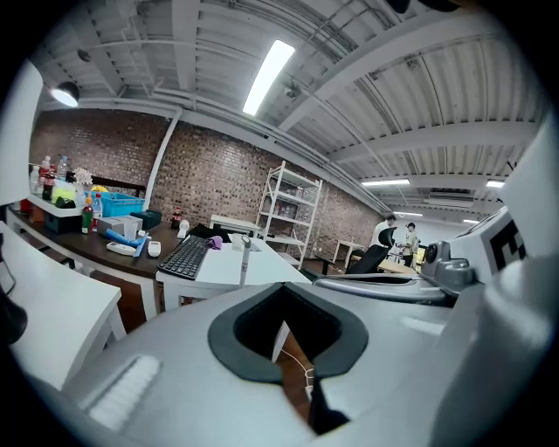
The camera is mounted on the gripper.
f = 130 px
The scene depth at the spot at pixel (204, 279) is 0.38 m.
Out of the spot at pixel (330, 245) and the spot at pixel (368, 144), closest to the camera is the spot at pixel (368, 144).
A straight line from the spot at pixel (204, 279) to the spot at pixel (368, 144) would be 3.18 m long.
The segment joining the spot at pixel (360, 177) and the spot at pixel (395, 198) has a length of 1.88 m.
Taking depth into account, the spot at pixel (330, 245) and the spot at pixel (228, 103) are 4.44 m apart.
When the spot at pixel (228, 103) and the spot at pixel (360, 177) are compared by distance to the camera, the closer is the spot at pixel (228, 103).
As far as I can tell, the spot at pixel (395, 198) is 4.13 m from the camera.
